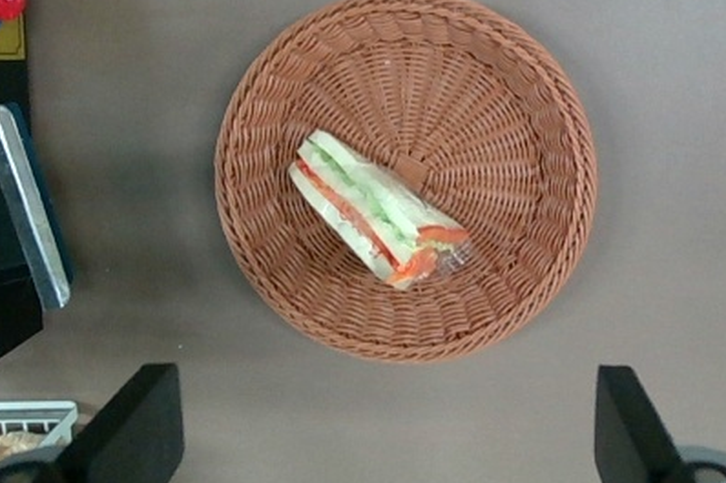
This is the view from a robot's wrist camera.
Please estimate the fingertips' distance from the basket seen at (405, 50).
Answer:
0.422 m
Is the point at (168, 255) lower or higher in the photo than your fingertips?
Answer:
higher
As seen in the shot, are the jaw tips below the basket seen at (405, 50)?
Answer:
yes
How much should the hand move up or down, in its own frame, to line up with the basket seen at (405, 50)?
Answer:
0.064 m up
